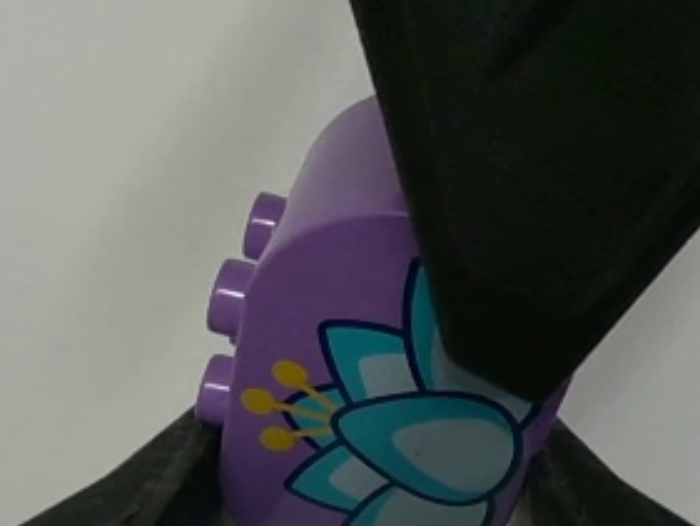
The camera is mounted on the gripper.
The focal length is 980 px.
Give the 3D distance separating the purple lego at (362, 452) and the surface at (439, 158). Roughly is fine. The actual distance between the purple lego at (362, 452) and the surface at (439, 158) is close to 5 centimeters.
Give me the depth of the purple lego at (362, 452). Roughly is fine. The camera sees the purple lego at (362, 452) at a depth of 12 centimeters.
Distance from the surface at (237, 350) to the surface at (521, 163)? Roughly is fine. The real-world distance between the surface at (521, 163) and the surface at (237, 350) is approximately 5 centimeters.
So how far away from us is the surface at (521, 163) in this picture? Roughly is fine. The camera sees the surface at (521, 163) at a depth of 9 centimeters.
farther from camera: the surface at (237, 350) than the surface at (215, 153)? No
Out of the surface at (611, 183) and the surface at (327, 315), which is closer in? Comparing how far the surface at (611, 183) and the surface at (327, 315) are from the camera, the nearer is the surface at (611, 183).
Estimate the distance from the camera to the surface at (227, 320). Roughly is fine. The z-distance from the camera to the surface at (227, 320) is 12 centimeters.
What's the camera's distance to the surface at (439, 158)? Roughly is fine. The surface at (439, 158) lies at roughly 9 centimeters from the camera.
